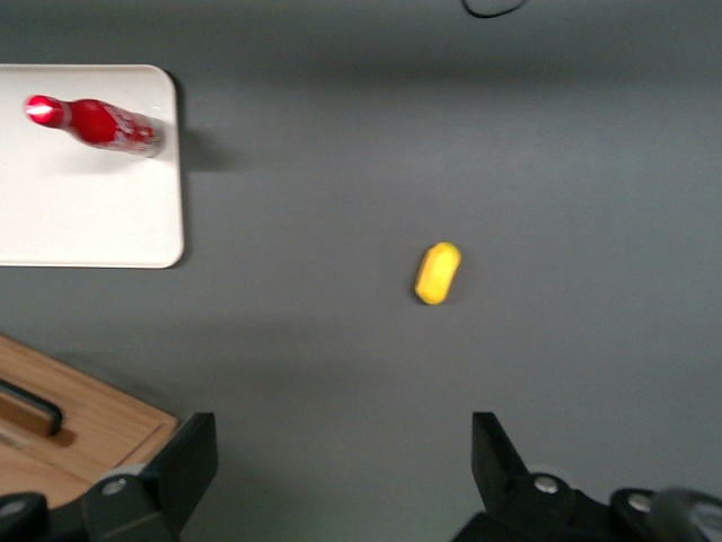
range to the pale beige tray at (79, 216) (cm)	60
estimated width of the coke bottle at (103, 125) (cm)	5
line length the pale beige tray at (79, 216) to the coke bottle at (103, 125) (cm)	20
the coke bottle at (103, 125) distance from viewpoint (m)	0.46
